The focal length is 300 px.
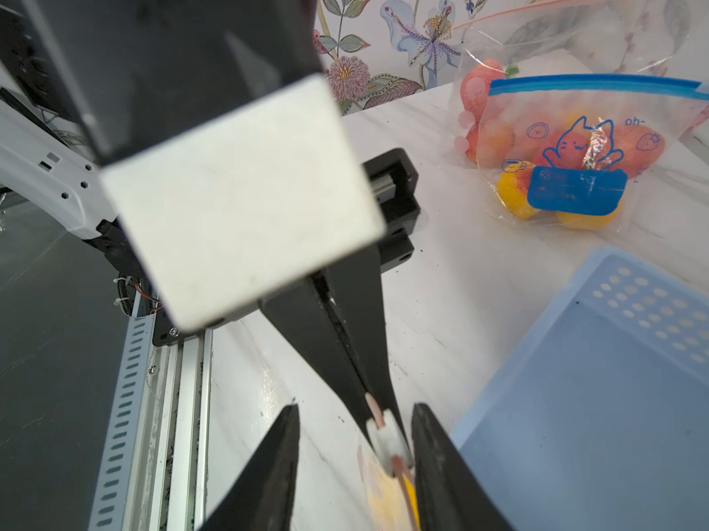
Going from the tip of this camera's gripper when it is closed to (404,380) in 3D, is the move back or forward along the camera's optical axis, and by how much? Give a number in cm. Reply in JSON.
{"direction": "forward", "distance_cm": 23.7}

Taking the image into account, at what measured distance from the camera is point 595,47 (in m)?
0.545

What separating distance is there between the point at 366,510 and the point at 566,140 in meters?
0.417

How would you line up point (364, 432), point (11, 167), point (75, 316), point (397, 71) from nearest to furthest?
point (364, 432)
point (11, 167)
point (75, 316)
point (397, 71)

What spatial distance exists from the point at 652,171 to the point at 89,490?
79.1cm

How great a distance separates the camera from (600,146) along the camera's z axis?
323mm

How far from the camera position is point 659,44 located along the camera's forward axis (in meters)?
0.448

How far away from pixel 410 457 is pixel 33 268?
2.323 ft

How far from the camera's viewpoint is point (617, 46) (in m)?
0.506

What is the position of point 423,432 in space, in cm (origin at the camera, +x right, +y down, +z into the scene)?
(1.8, 4.2, 8.2)

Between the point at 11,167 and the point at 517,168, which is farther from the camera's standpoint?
the point at 517,168

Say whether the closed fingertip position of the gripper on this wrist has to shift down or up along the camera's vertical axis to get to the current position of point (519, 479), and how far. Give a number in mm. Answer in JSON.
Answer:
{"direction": "down", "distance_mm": 134}

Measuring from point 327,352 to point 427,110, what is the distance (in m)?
0.550

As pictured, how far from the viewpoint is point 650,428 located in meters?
0.279

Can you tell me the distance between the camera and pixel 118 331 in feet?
1.394

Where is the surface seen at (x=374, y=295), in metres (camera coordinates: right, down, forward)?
(0.007, 0.009, 0.101)

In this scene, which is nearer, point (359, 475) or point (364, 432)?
point (364, 432)

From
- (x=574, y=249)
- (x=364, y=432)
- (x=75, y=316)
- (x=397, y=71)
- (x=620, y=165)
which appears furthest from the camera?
(x=397, y=71)

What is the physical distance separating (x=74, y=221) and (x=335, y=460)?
34.3cm

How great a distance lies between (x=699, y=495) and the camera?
25.4 centimetres

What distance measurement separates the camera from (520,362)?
25.1cm

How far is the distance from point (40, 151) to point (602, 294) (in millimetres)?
563

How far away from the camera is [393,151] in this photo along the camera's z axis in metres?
0.112

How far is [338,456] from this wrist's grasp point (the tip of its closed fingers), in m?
0.252

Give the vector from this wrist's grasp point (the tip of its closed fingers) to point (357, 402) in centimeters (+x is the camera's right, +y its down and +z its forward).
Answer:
(0.1, -0.5, 0.4)

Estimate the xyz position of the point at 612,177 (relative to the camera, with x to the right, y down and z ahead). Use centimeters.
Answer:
(28.3, -9.1, 32.6)
